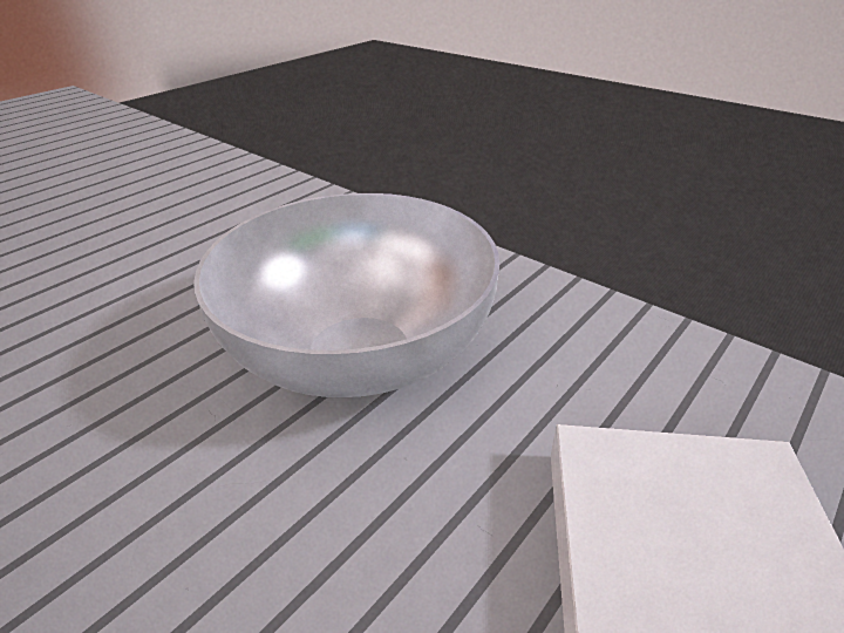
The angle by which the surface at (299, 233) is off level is 73°.
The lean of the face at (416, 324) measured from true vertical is 61°.
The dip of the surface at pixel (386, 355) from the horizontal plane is 89°.
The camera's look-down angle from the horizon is 37°.
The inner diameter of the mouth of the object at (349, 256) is 19 cm.
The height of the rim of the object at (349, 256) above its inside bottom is 8 cm.
